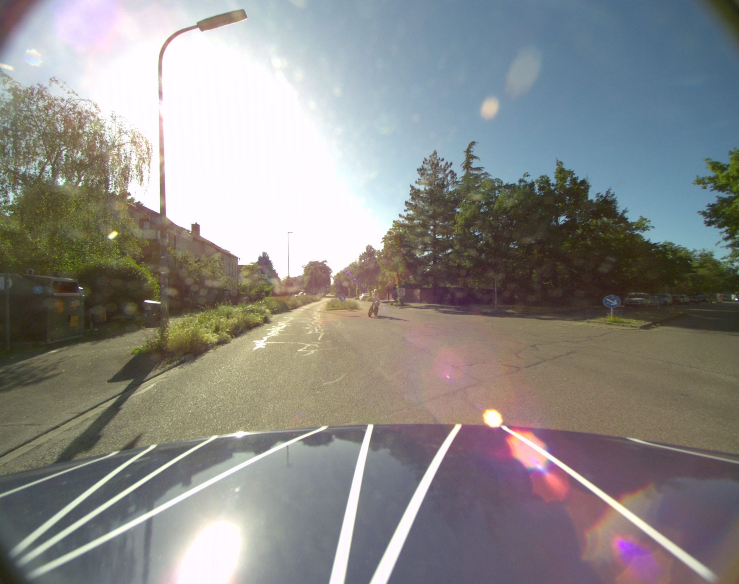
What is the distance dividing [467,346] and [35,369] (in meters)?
9.91

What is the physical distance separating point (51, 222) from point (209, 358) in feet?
24.5

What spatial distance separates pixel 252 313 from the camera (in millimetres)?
14380

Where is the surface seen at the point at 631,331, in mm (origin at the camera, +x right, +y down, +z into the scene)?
(11014, 1544, 10972)

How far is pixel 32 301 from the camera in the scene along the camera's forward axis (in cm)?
618

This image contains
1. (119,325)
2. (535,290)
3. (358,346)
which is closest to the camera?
(358,346)

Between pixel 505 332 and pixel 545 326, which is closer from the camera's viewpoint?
pixel 505 332

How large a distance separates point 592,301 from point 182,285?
42286 millimetres

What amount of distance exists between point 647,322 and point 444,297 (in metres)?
19.4

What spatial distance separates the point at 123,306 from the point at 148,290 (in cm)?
119

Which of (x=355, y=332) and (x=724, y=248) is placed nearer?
(x=355, y=332)

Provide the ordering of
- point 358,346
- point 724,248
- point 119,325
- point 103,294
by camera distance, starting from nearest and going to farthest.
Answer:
1. point 358,346
2. point 103,294
3. point 119,325
4. point 724,248

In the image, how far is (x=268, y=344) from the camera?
28.0 ft

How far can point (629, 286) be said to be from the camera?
3639cm

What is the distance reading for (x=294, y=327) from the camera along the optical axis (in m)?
12.4

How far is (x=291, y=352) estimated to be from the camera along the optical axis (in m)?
7.33

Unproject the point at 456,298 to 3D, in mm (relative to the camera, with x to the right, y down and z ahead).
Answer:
(9873, 446, 29931)

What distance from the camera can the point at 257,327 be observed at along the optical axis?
12256 millimetres

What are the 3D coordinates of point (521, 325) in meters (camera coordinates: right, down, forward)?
(7.46, 1.52, 12.84)

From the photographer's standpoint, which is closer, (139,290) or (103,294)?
(103,294)

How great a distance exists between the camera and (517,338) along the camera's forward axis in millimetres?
9228

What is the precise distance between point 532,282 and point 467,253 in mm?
6984

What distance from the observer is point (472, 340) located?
8.92 m
